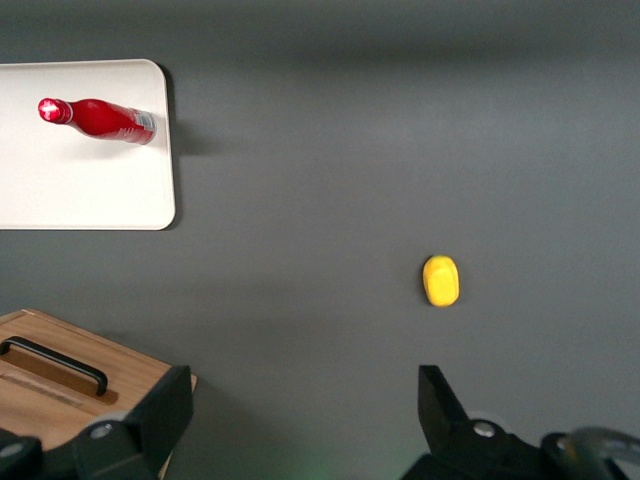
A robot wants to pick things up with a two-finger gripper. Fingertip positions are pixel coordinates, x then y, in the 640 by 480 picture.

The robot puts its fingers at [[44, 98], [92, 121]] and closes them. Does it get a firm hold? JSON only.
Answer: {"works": true}

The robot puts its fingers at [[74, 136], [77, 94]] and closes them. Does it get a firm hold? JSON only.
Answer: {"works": true}

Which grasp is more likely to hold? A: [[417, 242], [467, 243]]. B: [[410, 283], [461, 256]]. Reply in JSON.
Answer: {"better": "B", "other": "misses"}

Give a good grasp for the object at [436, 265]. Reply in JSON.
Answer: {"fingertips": [[416, 280], [461, 277]]}

